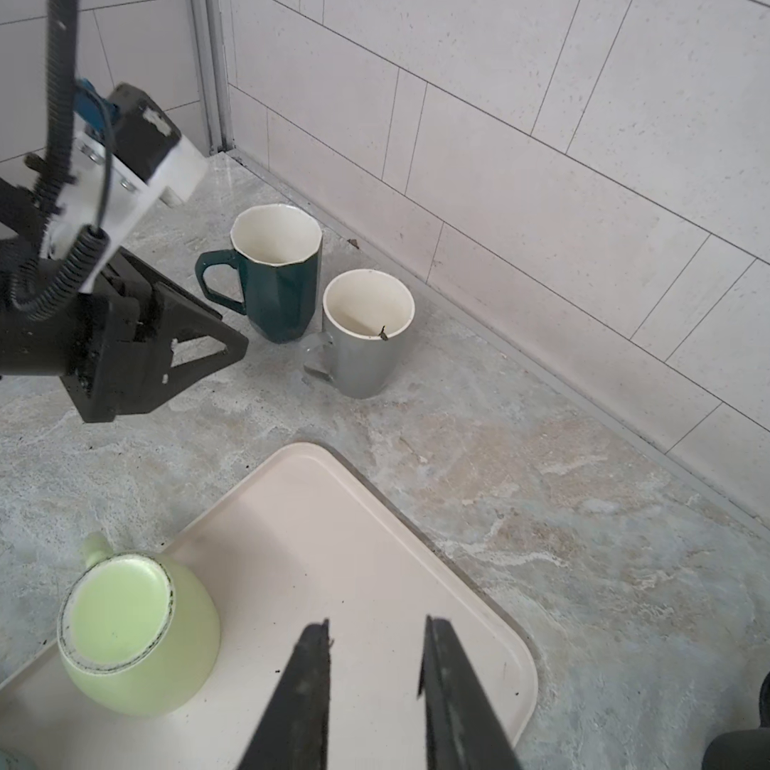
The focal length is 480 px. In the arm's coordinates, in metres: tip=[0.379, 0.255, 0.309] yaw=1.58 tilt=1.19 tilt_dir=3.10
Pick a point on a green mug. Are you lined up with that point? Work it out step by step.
Green mug: at (139, 644)
Where the gripper would land if lowered vertically: below the image
Offset right in the image ≈ -0.099 m
Offset up in the image ≈ 0.043 m
Image right, in the arm's axes = (cos(yaw), sin(yaw)) = (cos(1.58), sin(1.58)) = (-0.009, 1.000)
Image up, in the arm's axes = (-sin(yaw), cos(yaw)) = (-1.000, -0.009)
Move = offset right × image right + offset up × image up = -0.099 × (-0.009, 1.000) + 0.043 × (-1.000, -0.009) = (-0.042, -0.099) m
Goal = tip + move = (0.379, 0.255) + (-0.042, -0.099) = (0.337, 0.156) m
Distance to move = √((-0.042)² + (-0.099)²) = 0.108 m
Lined up (within 0.02 m)? 0.108 ≥ 0.02, so no
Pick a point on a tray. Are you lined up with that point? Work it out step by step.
Tray: at (345, 530)
Where the gripper would land if lowered vertically: below the image
Offset right in the image ≈ 0.013 m
Offset up in the image ≈ 0.150 m
Image right, in the arm's axes = (cos(yaw), sin(yaw)) = (cos(1.58), sin(1.58)) = (-0.009, 1.000)
Image up, in the arm's axes = (-sin(yaw), cos(yaw)) = (-1.000, -0.009)
Move = offset right × image right + offset up × image up = 0.013 × (-0.009, 1.000) + 0.150 × (-1.000, -0.009) = (-0.150, 0.012) m
Goal = tip + move = (0.379, 0.255) + (-0.150, 0.012) = (0.229, 0.267) m
Distance to move = √((-0.150)² + 0.012²) = 0.150 m
Lined up (within 0.02 m)? 0.150 ≥ 0.02, so no
